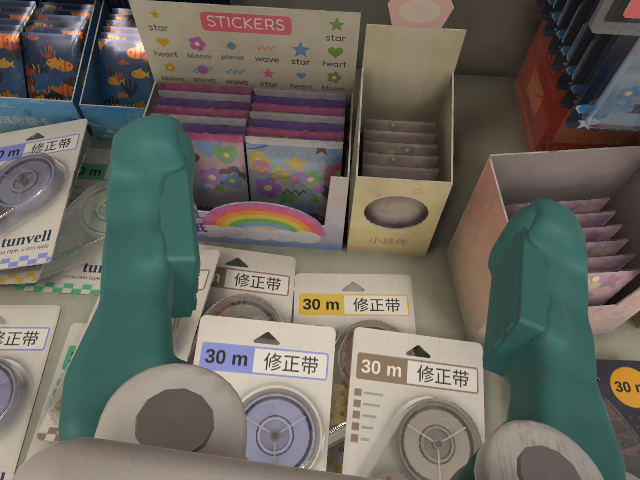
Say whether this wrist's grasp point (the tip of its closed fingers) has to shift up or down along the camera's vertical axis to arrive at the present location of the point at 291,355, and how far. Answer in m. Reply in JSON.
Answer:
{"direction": "down", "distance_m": 0.090}

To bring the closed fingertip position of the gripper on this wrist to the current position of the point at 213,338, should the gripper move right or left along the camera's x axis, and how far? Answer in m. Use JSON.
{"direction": "left", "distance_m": 0.081}

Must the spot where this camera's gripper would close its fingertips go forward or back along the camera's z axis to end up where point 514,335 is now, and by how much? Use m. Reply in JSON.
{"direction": "back", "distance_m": 0.028}

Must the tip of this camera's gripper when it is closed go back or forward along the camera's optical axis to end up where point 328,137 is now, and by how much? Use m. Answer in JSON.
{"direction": "forward", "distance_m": 0.250}

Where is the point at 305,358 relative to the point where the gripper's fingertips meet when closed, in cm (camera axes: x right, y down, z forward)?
(-1.8, 9.3, 23.4)

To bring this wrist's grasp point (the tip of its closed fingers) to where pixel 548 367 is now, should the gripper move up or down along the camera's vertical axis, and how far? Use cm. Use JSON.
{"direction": "down", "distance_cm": 3.2}

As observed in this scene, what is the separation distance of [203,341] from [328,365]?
0.087 meters

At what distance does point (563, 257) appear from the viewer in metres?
0.108

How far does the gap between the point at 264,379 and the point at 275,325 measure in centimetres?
3.7

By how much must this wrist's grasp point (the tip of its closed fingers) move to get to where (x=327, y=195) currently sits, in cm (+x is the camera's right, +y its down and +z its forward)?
(-0.2, -2.4, 27.9)

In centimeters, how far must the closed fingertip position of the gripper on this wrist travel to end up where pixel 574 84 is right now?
25.1

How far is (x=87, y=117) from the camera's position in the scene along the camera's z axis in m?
0.470

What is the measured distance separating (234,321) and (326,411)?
0.287 ft

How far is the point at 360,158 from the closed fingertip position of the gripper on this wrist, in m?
0.305

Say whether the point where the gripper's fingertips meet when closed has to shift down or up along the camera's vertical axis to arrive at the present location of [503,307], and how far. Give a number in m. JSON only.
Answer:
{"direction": "down", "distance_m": 0.024}

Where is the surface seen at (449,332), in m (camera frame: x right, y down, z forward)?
(0.101, 0.072, 0.401)

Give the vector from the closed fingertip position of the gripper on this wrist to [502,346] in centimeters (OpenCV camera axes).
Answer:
(2.7, 3.1, -2.5)

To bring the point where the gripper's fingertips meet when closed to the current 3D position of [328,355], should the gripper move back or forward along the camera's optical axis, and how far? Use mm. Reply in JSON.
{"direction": "forward", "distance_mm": 236}

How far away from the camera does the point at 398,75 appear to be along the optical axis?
37.7 centimetres

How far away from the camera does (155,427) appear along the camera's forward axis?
0.204ft
